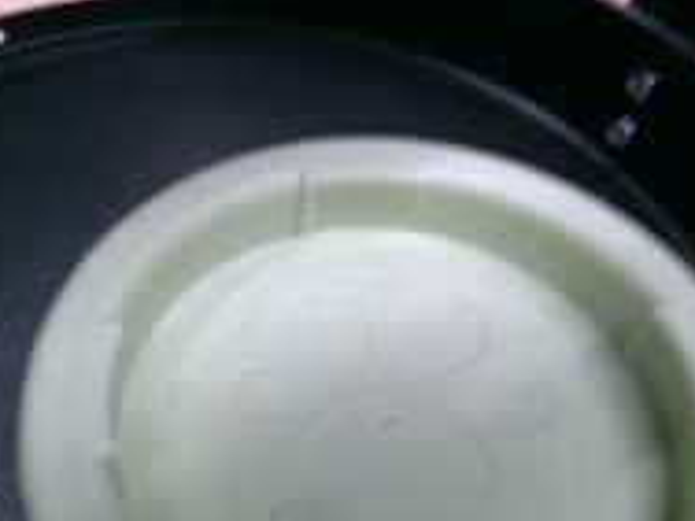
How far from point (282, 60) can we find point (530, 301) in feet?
0.575

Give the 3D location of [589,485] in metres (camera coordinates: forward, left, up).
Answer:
(0.080, -0.024, -0.022)

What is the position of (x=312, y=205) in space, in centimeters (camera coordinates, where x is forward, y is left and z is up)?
(9.6, 0.4, 0.7)

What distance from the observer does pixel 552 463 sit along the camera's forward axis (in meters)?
0.081

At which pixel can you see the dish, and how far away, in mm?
(408,441), 81 mm

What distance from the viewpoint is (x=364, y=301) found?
0.297ft

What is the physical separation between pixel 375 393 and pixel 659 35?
0.154 metres

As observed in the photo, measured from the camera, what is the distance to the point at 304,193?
0.314ft

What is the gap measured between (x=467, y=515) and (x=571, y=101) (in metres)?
0.176

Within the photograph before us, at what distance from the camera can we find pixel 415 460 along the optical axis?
0.263 ft

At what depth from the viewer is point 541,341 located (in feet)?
0.293

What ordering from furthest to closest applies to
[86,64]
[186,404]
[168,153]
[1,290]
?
[86,64]
[168,153]
[1,290]
[186,404]

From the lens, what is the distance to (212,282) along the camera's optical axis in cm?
9.2

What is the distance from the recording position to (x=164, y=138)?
0.221 meters

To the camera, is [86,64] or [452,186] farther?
[86,64]

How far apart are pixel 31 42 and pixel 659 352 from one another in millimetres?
220

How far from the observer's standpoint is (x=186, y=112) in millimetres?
229

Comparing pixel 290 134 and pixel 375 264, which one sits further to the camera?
pixel 290 134
